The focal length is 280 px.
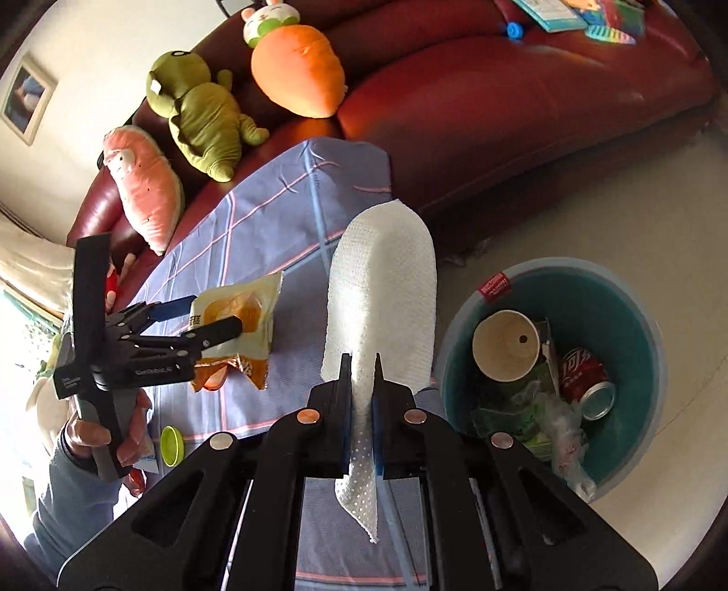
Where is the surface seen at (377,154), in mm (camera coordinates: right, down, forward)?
(29, -225, 414)

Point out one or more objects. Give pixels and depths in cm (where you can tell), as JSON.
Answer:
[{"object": "round teal plastic waste bin", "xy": [636, 318]}, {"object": "red drink can", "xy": [584, 378], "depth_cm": 24.0}, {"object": "pale paper cup", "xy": [504, 346], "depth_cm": 25.0}, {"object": "small green lid", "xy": [172, 446], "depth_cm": 26.8}, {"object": "white dimpled paper towel sheet", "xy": [381, 291], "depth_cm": 11.5}]

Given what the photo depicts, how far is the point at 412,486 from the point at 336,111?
0.80m

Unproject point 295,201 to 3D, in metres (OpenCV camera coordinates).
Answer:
(-0.085, -0.121, 0.349)

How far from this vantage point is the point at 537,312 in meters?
0.27

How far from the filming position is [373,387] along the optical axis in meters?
0.09

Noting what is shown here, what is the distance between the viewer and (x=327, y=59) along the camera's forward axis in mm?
555

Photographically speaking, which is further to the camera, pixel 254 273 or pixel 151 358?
pixel 254 273

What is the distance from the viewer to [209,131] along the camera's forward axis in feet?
1.94

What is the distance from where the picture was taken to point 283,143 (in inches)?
24.98

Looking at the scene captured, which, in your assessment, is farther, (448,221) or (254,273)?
(448,221)

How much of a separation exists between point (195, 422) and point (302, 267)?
0.23 meters

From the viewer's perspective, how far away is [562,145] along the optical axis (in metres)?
0.36

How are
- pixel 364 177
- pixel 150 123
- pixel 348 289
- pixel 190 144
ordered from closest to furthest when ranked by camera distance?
pixel 348 289 < pixel 364 177 < pixel 190 144 < pixel 150 123

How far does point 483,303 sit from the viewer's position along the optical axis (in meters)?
0.25

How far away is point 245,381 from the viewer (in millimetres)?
255

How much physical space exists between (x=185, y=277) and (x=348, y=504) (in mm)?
471

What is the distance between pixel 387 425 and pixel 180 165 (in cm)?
106.7
